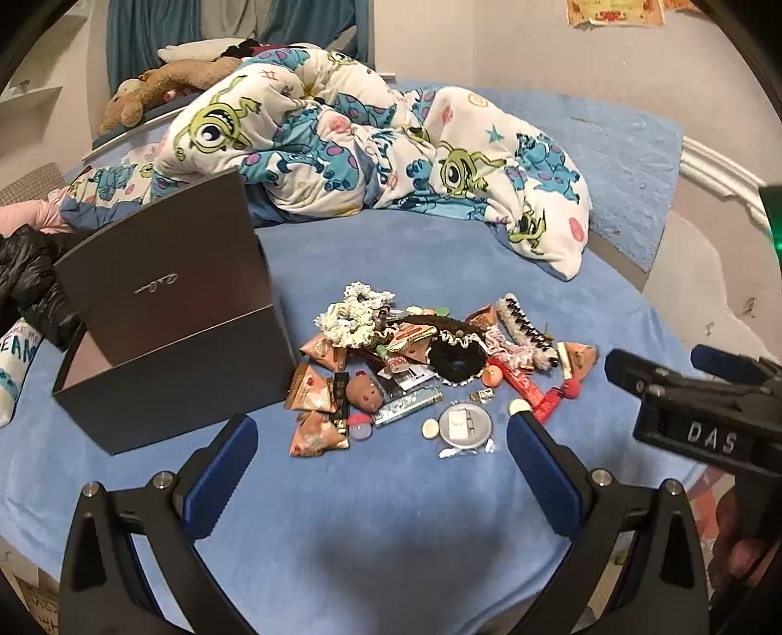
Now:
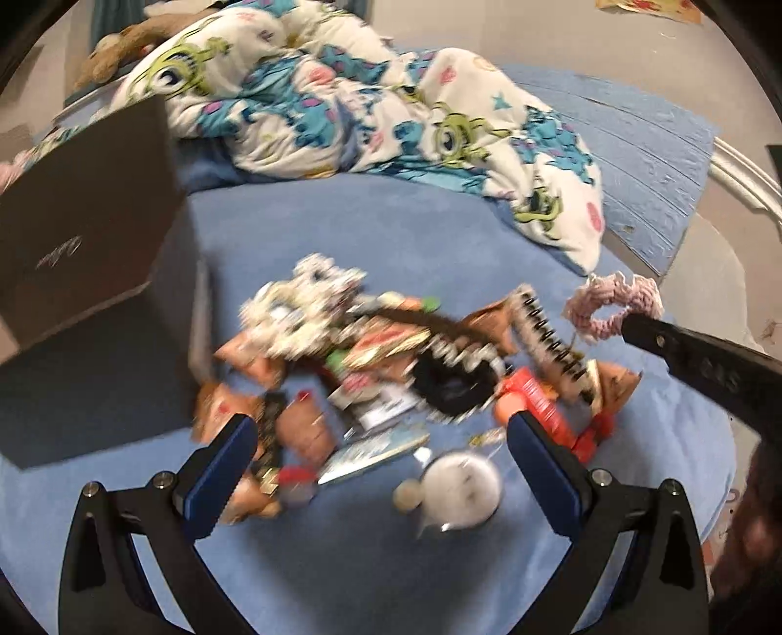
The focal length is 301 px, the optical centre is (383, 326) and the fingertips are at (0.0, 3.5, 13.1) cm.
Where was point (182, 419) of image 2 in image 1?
[278, 394]
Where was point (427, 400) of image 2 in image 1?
[440, 372]
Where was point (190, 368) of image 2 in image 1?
[290, 357]
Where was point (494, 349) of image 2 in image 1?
[484, 337]
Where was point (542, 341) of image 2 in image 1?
[522, 329]
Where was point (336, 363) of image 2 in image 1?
[381, 351]
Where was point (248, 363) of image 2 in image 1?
[323, 354]
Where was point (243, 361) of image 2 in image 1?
[320, 353]
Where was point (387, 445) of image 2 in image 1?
[415, 400]
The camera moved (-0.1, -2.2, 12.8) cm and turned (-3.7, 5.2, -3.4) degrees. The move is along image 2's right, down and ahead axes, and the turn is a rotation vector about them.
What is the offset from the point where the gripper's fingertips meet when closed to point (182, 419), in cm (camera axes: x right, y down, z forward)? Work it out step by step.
In image 1: (278, 394)
Lens distortion: too large to triangulate
Depth by eye ≈ 18.0 cm
Right of the camera ≈ -15.0 cm
Down from the camera ≈ 6.9 cm
From the fingertips = (right, down, depth) − fingertips = (-15.0, 6.9, 18.0) − (0.0, 3.5, 13.1) = (-15.0, 3.4, 4.9) cm
Between the fingers? no
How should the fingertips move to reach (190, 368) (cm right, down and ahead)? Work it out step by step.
In image 1: (290, 357)
Lens distortion: too large to triangulate
Depth by eye ≈ 16.0 cm
Right of the camera ≈ -12.2 cm
Down from the camera ≈ 2.6 cm
From the fingertips = (right, down, depth) − fingertips = (-12.2, 2.6, 16.0) − (0.0, 3.5, 13.1) = (-12.2, -0.9, 2.9) cm
Between the fingers? no
